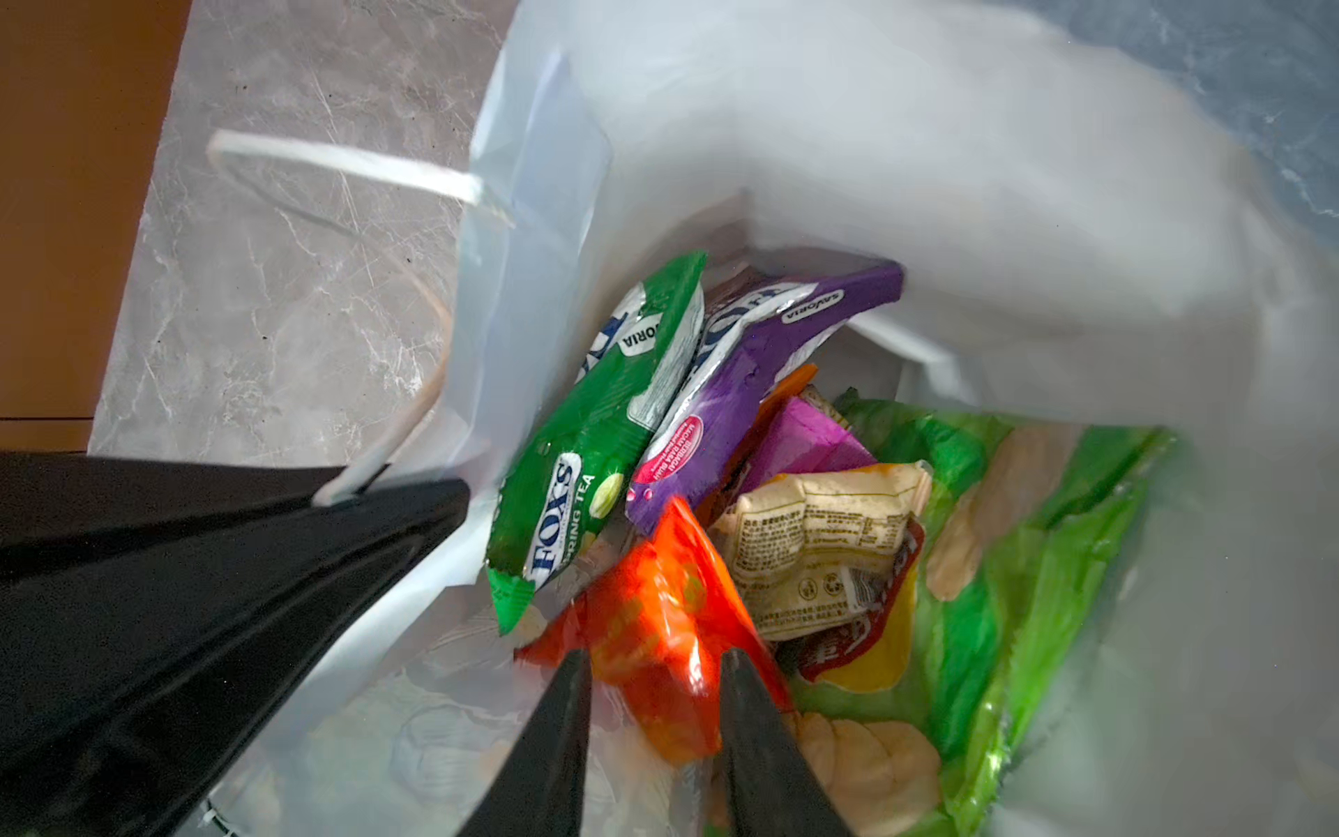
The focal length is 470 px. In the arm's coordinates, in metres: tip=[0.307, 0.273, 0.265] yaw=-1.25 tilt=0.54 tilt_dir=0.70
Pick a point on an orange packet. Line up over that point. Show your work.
Orange packet: pixel (657, 617)
Where the gripper would land: (685, 584)
Error right in the image ≈ -0.009 m
Error up in the image ≈ -0.010 m
Image right, in the arm's axes = (cos(yaw), sin(yaw)) = (cos(-1.25), sin(-1.25)) = (0.315, -0.949)
Image up, in the arm's axes = (-sin(yaw), cos(yaw)) = (0.949, 0.315)
Move = error right * image right + error up * image up = -0.009 * (0.315, -0.949) + (-0.010) * (0.949, 0.315) = (-0.012, 0.005) m
New position = tip + move = (0.307, 0.273) + (-0.012, 0.005) = (0.295, 0.278) m
Length of the move = sqrt((-0.012)^2 + 0.005^2) = 0.013 m
Lined up already (within 0.02 m)? 0.013 < 0.02, so yes
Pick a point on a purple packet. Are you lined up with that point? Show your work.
Purple packet: pixel (769, 326)
Where the gripper would land: (685, 584)
Error right in the image ≈ 0.028 m
Error up in the image ≈ 0.081 m
Image right, in the arm's axes = (cos(yaw), sin(yaw)) = (cos(-1.25), sin(-1.25)) = (0.315, -0.949)
Image up, in the arm's axes = (-sin(yaw), cos(yaw)) = (0.949, 0.315)
Move = error right * image right + error up * image up = 0.028 * (0.315, -0.949) + 0.081 * (0.949, 0.315) = (0.086, -0.001) m
New position = tip + move = (0.307, 0.273) + (0.086, -0.001) = (0.393, 0.272) m
Length of the move = sqrt(0.086^2 + (-0.001)^2) = 0.086 m
Lined up (within 0.02 m)? 0.086 >= 0.02, so no
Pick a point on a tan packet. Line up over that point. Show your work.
Tan packet: pixel (806, 538)
Where the gripper would land: (685, 584)
Error right in the image ≈ 0.041 m
Error up in the image ≈ 0.004 m
Image right, in the arm's axes = (cos(yaw), sin(yaw)) = (cos(-1.25), sin(-1.25)) = (0.315, -0.949)
Image up, in the arm's axes = (-sin(yaw), cos(yaw)) = (0.949, 0.315)
Move = error right * image right + error up * image up = 0.041 * (0.315, -0.949) + 0.004 * (0.949, 0.315) = (0.017, -0.038) m
New position = tip + move = (0.307, 0.273) + (0.017, -0.038) = (0.324, 0.235) m
Length of the move = sqrt(0.017^2 + (-0.038)^2) = 0.042 m
Lined up already (within 0.02 m)? 0.042 >= 0.02, so no
